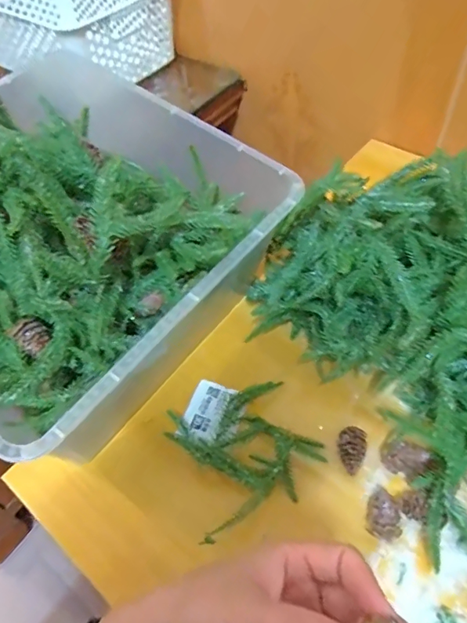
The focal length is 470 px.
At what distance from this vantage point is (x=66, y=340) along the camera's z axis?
0.327 metres

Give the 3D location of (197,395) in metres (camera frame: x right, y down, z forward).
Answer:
(-0.033, 0.076, 0.427)

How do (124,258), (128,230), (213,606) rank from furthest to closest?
(124,258)
(128,230)
(213,606)

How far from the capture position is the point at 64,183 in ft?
1.264

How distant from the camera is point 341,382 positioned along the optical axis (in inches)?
16.79

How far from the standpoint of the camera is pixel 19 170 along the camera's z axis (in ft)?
1.096

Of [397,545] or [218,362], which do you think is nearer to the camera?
[397,545]

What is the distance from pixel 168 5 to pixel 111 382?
63.5cm

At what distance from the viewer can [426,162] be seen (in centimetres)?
41.0

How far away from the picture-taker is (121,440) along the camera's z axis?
15.88 inches

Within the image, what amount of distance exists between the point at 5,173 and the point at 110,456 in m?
0.237

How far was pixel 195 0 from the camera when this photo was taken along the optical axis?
2.360 ft

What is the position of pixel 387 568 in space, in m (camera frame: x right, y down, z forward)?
(0.109, 0.182, 0.331)

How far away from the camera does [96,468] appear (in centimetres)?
39.4

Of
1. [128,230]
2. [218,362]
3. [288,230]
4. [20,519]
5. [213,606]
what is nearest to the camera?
[213,606]

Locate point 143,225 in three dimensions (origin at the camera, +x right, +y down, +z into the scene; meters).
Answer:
(-0.061, -0.058, 0.318)

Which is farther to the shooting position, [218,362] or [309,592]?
[218,362]

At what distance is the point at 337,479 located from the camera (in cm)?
36.9

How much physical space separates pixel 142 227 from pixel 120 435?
7.49 inches

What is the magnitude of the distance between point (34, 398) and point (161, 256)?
14.0cm

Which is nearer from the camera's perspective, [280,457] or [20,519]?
[280,457]

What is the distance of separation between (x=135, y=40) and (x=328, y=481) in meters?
0.633

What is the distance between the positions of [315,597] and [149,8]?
2.401ft
